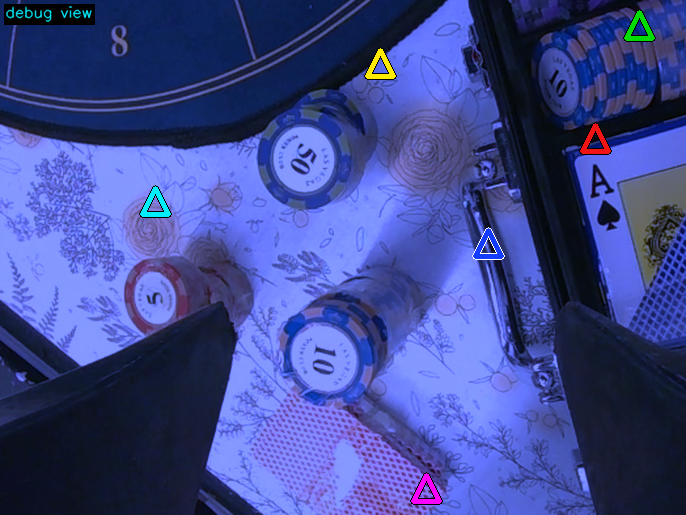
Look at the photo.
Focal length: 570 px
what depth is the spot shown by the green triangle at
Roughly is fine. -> 8 inches
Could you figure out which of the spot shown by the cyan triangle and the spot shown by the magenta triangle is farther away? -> the spot shown by the cyan triangle
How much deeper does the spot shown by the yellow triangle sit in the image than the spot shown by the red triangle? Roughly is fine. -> 2 inches
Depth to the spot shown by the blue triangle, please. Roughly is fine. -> 10 inches
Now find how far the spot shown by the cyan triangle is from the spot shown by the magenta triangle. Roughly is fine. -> 9 inches
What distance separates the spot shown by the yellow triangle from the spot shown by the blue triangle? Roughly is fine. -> 4 inches
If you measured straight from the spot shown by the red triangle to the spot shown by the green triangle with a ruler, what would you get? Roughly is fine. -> 2 inches
